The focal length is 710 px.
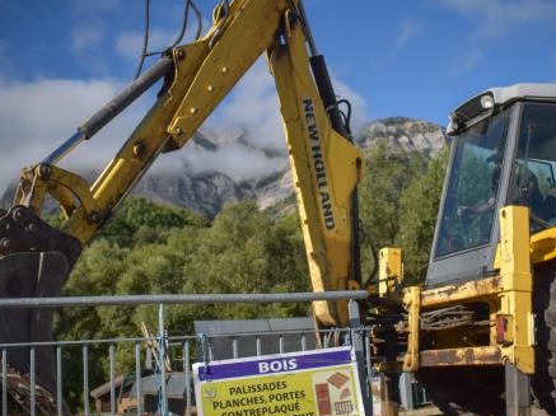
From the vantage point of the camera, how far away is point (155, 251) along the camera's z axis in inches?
1437

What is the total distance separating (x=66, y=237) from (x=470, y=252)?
366 centimetres

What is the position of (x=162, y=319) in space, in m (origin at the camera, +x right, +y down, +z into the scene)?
(-0.63, 0.61, 3.94)

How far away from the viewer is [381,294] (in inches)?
300

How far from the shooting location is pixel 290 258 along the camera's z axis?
106 feet

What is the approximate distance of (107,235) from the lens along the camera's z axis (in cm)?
5444

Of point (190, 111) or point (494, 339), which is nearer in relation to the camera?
point (494, 339)

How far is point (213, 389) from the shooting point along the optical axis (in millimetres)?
3810

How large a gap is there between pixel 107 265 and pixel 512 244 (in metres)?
31.0

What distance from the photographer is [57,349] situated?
4.04 m

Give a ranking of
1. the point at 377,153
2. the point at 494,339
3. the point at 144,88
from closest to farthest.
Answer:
1. the point at 494,339
2. the point at 144,88
3. the point at 377,153

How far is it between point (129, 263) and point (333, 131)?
1146 inches

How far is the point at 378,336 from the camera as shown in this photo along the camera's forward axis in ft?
23.8

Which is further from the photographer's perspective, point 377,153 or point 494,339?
point 377,153

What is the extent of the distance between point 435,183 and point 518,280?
22925mm

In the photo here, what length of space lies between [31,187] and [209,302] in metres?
2.70

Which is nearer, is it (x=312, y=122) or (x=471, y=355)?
(x=471, y=355)

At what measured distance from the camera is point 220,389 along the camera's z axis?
3.83 metres

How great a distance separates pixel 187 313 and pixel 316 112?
20.3 meters

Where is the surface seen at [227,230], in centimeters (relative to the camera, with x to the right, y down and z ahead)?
(-236, 106, 3350)

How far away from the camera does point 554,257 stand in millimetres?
6003

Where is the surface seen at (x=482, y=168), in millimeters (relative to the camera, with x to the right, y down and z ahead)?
(2034, -392, 6992)

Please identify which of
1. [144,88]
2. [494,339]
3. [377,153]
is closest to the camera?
[494,339]
